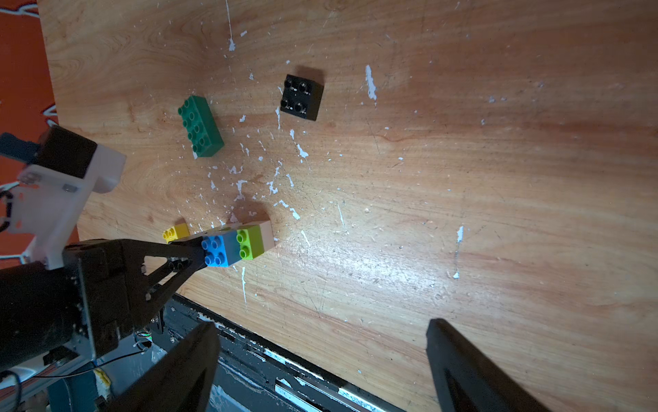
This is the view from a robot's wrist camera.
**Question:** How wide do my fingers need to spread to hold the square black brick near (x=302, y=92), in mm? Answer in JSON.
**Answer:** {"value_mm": 36}

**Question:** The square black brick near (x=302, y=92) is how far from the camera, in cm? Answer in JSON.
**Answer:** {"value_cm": 20.8}

